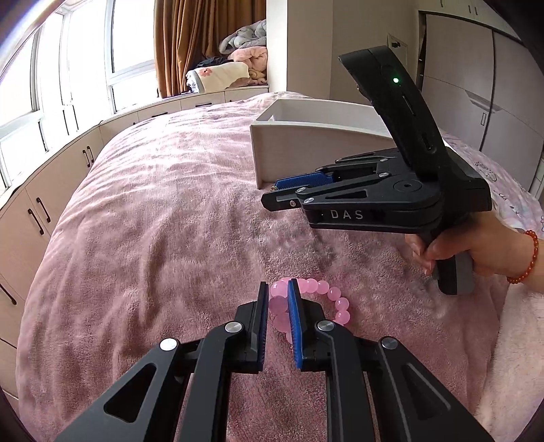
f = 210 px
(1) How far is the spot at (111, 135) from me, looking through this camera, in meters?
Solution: 1.123 m.
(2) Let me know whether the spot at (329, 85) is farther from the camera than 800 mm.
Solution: Yes.
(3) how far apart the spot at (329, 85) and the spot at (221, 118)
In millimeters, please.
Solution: 1241 mm.
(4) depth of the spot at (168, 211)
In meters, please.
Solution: 0.237 m.
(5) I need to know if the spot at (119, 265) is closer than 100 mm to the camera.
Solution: No.
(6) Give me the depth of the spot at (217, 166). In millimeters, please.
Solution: 324 mm.
